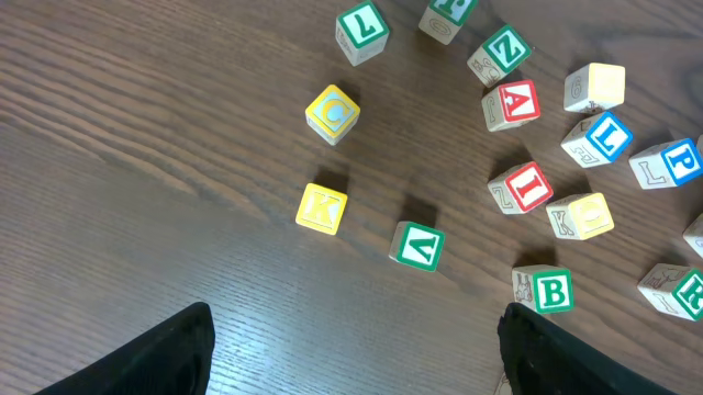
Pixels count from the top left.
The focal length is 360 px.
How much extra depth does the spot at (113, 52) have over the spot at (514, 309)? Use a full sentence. The additional distance from the camera to the spot at (113, 52), beyond the spot at (514, 309), is 7.4 in.
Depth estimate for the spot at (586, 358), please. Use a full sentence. The camera sees the spot at (586, 358) at a depth of 2.5 in.
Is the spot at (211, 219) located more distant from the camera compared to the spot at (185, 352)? Yes.
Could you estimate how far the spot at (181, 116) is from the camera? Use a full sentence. The distance between the lens and the spot at (181, 116) is 10.9 in.
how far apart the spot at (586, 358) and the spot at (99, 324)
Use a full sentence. The spot at (586, 358) and the spot at (99, 324) are 12.3 in apart.
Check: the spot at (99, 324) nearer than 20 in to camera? Yes.
